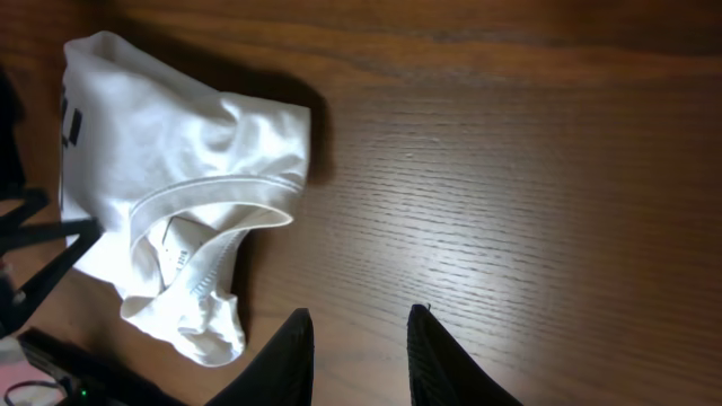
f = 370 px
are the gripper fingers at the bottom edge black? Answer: yes, they're black.
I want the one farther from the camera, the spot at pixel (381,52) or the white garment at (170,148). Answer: The white garment at (170,148).
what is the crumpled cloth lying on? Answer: a brown wooden surface
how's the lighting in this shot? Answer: fairly dim, with soft shadows
